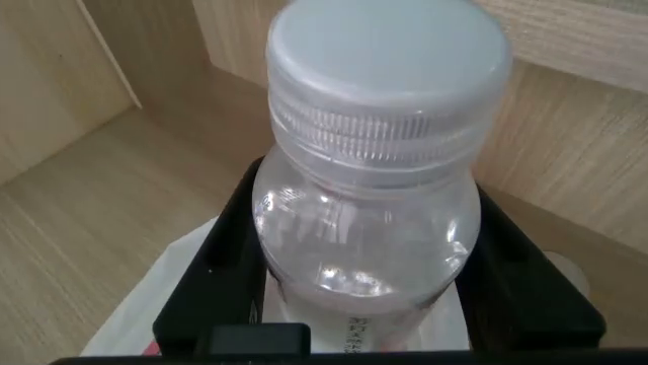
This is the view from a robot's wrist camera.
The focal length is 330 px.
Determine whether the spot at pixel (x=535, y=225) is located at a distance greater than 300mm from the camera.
Yes

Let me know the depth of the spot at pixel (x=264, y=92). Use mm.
Around 523mm

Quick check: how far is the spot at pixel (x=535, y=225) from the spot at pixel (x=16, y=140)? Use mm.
Around 636mm

